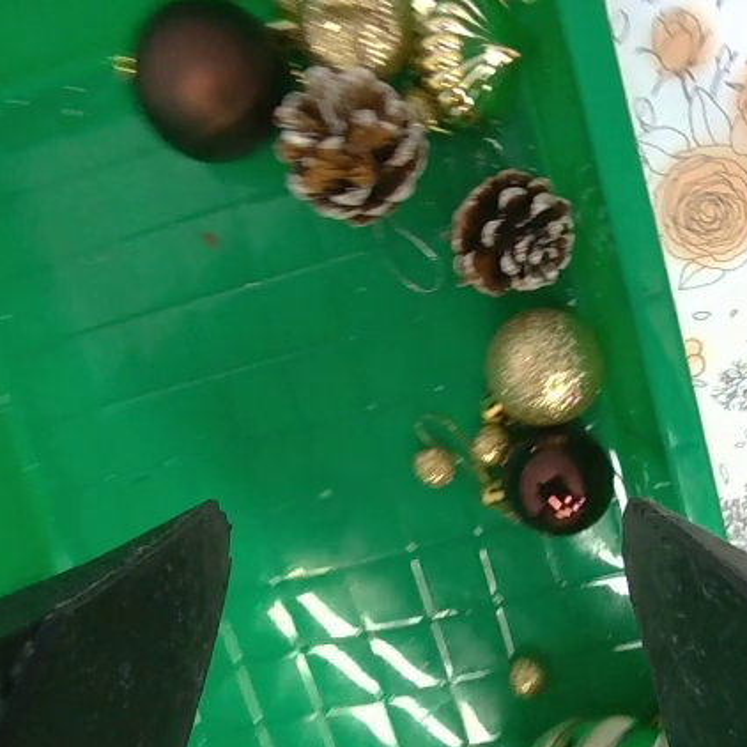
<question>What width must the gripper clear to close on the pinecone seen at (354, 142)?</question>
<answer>4.7cm</answer>
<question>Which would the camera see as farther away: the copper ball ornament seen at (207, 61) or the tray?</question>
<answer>the tray</answer>
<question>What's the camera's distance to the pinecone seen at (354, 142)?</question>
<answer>20.4cm</answer>
